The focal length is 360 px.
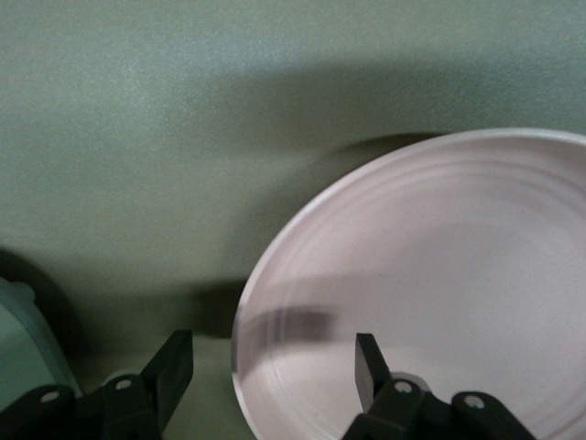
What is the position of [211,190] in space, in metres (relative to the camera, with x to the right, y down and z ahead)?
(-0.036, -0.014, 0.149)

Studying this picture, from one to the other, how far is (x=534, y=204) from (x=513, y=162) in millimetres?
23

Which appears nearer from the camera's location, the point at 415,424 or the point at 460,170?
the point at 415,424

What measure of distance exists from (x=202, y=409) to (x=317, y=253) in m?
0.11

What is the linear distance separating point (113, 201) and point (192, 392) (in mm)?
108

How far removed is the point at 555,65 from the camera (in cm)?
13.0

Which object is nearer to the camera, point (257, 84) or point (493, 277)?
point (257, 84)

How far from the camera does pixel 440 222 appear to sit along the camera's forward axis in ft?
0.50

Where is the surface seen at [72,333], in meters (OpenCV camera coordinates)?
(-0.111, 0.054, 0.175)

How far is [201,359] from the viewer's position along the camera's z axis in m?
0.18

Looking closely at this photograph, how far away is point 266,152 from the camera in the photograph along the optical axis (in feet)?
0.47

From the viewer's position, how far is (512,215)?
0.15 metres

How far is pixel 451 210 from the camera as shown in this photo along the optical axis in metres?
0.15

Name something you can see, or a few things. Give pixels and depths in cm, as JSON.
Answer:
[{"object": "pink plate", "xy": [439, 276], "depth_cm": 15.9}]

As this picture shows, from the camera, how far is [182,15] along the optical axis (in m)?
0.13

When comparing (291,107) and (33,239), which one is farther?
(33,239)

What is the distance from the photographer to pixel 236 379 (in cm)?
15.4

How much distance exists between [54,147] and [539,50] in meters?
0.19
